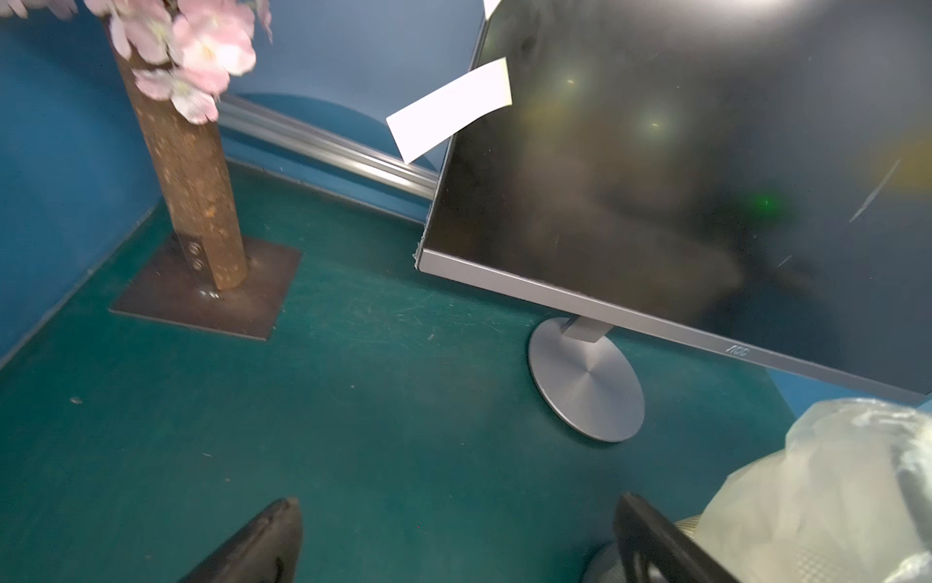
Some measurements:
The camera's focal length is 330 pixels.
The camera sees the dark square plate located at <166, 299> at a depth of 13 inches.
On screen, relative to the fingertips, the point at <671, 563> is lower.
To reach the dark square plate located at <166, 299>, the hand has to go left.
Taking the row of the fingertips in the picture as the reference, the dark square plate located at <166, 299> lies above it.
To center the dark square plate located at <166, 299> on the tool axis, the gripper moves 12 inches to the left and 2 inches down.
